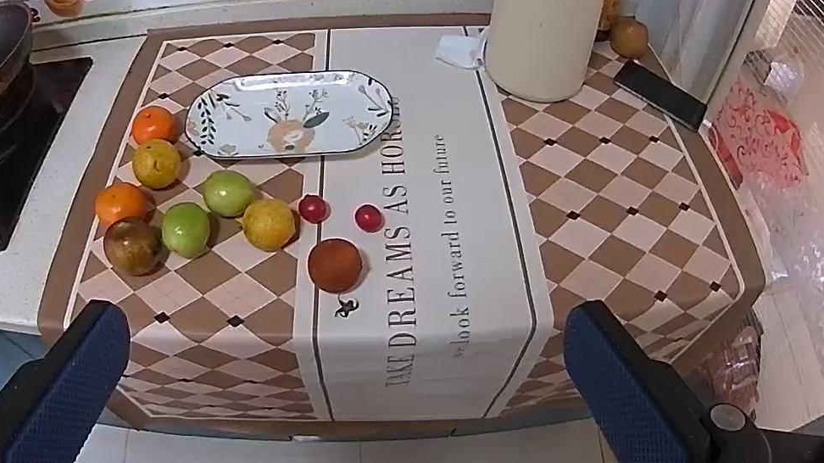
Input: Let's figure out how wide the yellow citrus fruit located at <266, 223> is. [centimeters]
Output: 5.7 cm
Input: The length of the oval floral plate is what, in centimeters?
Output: 27.4 cm
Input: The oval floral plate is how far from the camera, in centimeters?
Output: 70.8 cm
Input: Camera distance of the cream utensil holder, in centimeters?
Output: 61.1 cm
